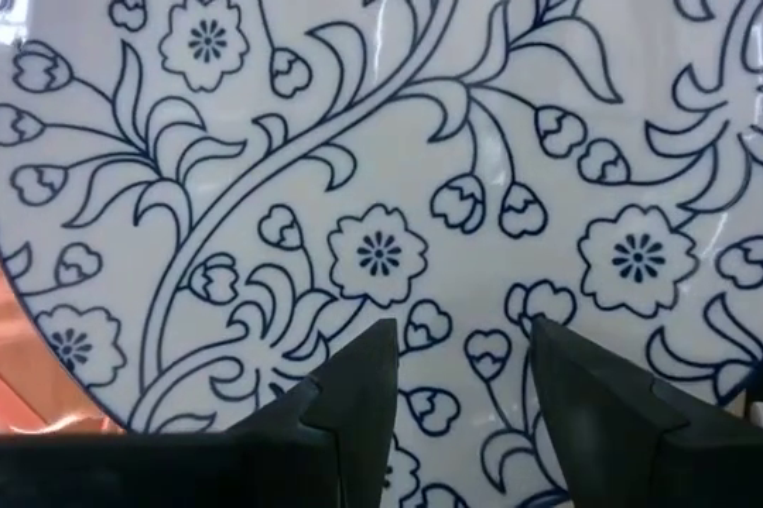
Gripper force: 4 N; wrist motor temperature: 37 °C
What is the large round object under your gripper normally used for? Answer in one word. Serving
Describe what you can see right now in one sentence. My dark gripper fingers are in front of a glossy white plate decorated with blue flowers, buds and curling leaves, with a bit of orange visible at the lower left.
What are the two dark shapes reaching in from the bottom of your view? They are the fingers of my gripper.
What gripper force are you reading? My gripper force reading is 4 N.
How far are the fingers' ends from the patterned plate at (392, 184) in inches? 1.6 inches.
